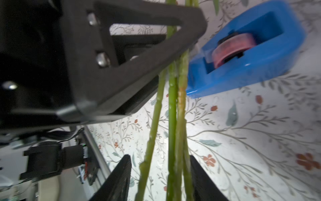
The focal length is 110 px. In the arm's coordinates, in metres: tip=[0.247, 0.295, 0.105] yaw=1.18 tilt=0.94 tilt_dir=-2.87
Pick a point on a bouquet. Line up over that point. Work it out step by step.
Bouquet: at (171, 122)
Going straight down, the gripper lands at: (159, 162)
Offset right in the image ~ 0.020 m
Offset up in the image ~ 0.031 m
Image right, in the arm's axes = (cos(yaw), sin(yaw)) = (cos(1.18), sin(1.18)) = (0.381, 0.925)
Image up, in the arm's axes = (-sin(yaw), cos(yaw)) = (-0.925, 0.381)
Move = offset right * image right + offset up * image up = 0.020 * (0.381, 0.925) + 0.031 * (-0.925, 0.381) = (-0.021, 0.030) m
Target = tip + move = (0.247, 0.295) + (-0.021, 0.030) = (0.226, 0.325) m
Length of the move = sqrt((-0.021)**2 + 0.030**2) = 0.037 m
Lined up before moving (within 0.02 m)? 0.037 >= 0.02, so no
